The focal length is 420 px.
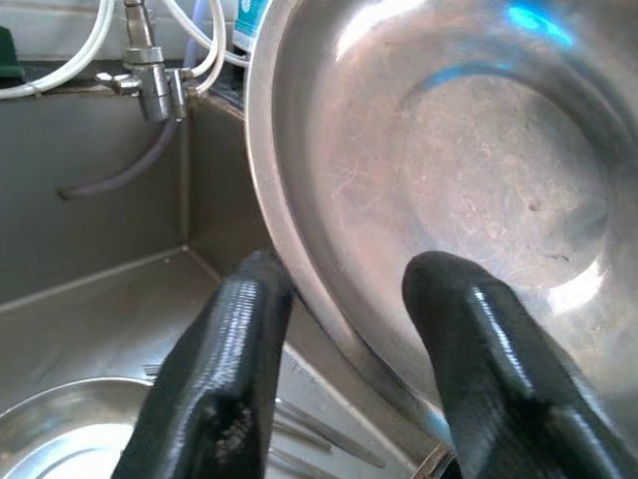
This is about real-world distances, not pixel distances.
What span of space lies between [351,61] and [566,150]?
90 mm

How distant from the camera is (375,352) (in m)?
0.09

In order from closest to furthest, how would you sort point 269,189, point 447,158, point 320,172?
point 269,189 < point 320,172 < point 447,158

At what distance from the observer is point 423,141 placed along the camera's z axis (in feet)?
0.47

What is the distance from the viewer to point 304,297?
0.298ft

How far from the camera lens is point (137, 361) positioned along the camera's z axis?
400 mm

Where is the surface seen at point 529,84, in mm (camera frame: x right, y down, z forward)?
(82, -60, 158)

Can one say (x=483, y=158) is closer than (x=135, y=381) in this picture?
Yes

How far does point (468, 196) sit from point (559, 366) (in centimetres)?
9.1

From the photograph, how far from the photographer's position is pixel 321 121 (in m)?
0.13

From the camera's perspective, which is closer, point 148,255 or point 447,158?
point 447,158

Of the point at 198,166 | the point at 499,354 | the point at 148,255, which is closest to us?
the point at 499,354

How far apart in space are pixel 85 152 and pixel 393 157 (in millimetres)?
366

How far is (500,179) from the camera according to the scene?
0.15 metres

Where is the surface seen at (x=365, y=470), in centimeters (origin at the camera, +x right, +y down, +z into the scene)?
(4.2, 20.9, 37.0)

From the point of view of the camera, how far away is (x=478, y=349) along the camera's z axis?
0.215ft

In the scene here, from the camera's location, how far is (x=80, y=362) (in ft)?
1.27

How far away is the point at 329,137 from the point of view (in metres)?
0.13

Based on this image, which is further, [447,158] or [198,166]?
[198,166]

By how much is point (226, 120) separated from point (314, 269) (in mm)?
346

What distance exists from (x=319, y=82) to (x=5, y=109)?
0.34m

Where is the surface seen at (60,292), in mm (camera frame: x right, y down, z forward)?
(-281, 57, 448)

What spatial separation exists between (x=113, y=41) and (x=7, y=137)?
5.36 inches
